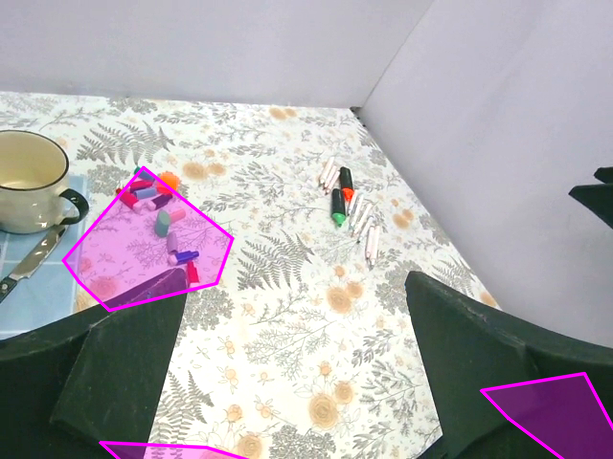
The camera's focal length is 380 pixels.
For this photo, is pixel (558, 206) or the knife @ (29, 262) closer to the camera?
the knife @ (29, 262)

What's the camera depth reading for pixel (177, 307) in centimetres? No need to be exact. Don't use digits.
fourteen centimetres

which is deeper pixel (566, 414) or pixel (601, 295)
pixel (601, 295)

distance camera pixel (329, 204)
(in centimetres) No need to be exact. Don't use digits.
seventy-two centimetres

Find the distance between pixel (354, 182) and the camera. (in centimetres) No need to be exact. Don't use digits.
eighty centimetres

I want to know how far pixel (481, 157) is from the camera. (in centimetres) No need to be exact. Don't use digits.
eighty centimetres

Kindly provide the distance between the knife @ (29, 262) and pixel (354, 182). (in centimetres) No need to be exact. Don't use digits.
fifty-nine centimetres

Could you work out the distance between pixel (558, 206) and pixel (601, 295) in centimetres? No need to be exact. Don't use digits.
eighteen centimetres

